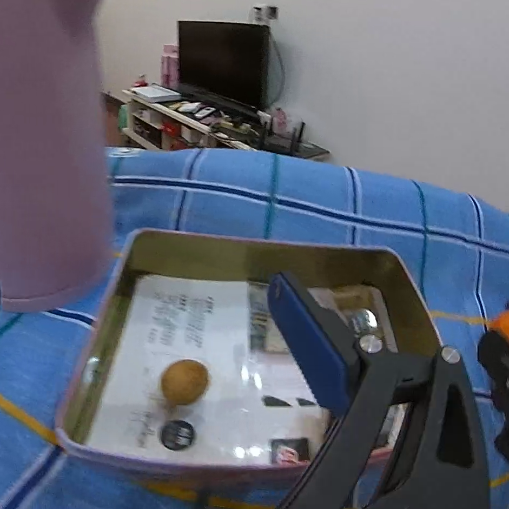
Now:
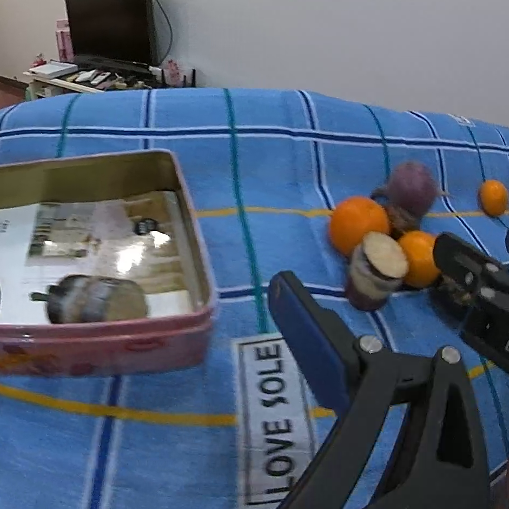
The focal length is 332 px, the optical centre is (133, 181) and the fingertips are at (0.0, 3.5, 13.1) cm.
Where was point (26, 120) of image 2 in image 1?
[225, 175]
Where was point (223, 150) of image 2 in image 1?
[416, 249]
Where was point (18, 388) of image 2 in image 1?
[255, 504]
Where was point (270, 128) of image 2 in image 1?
[451, 233]
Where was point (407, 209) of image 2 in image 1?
out of view
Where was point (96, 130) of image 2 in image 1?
[305, 206]
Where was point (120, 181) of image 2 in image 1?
[325, 269]
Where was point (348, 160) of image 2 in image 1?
[497, 271]
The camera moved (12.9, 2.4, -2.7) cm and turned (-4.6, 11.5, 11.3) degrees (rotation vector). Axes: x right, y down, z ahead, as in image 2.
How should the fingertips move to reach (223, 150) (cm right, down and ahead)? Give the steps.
In image 1: (416, 249)
Lens distortion: too large to triangulate
Estimated depth ≈ 28.4 cm
Right of the camera ≈ 7.9 cm
Down from the camera ≈ -2.8 cm
Offset = (right, down, depth) - fingertips = (7.9, -2.8, 28.4) - (0.0, 3.5, 13.1) = (7.9, -6.3, 15.3) cm
Between the fingers? no
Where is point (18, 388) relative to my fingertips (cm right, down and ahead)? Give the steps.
In image 1: (255, 504)
Lens distortion: too large to triangulate
Estimated depth ≈ 14.3 cm
Right of the camera ≈ -6.1 cm
Down from the camera ≈ 11.0 cm
Offset = (right, down, depth) - fingertips = (-6.1, 11.0, 14.3) - (0.0, 3.5, 13.1) = (-6.1, 7.5, 1.2) cm
Between the fingers? no
